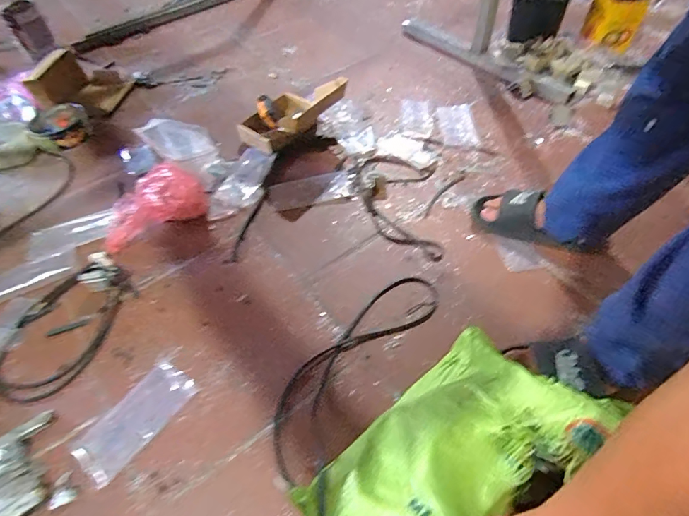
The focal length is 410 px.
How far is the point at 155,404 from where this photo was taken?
69.2cm

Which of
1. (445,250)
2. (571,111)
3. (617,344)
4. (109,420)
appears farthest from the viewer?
(571,111)

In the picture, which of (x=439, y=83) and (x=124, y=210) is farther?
(x=439, y=83)

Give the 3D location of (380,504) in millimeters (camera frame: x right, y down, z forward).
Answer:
(44, 297, 494)

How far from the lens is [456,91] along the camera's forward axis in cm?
119.5

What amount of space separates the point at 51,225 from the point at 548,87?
52.80 inches

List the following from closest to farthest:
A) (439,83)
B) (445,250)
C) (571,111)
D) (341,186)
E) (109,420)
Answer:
1. (109,420)
2. (445,250)
3. (341,186)
4. (571,111)
5. (439,83)

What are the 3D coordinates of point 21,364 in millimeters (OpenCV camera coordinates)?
(-590, 195, 743)

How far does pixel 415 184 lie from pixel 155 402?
704 mm

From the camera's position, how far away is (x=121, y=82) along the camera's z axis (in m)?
1.35

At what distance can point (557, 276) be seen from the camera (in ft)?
2.55

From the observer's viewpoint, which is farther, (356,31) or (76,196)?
(356,31)

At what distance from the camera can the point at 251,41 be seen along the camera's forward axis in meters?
1.48

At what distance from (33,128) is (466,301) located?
47.80 inches

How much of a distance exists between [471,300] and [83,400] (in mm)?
711

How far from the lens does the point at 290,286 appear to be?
0.82 metres

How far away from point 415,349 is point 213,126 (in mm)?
914

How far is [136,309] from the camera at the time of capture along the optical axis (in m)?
0.80

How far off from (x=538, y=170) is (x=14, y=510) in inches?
46.98

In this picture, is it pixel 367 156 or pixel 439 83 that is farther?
pixel 439 83

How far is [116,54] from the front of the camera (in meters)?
1.42

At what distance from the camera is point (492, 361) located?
0.61m

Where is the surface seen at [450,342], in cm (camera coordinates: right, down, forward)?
(18.5, 14.6, 71.3)
